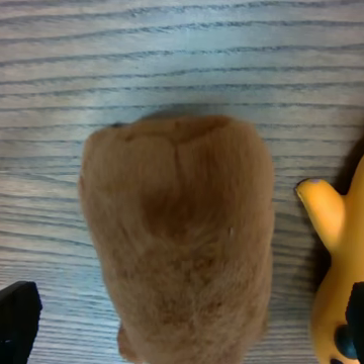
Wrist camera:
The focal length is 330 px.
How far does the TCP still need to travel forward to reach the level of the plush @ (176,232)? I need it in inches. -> ~0.4 inches.
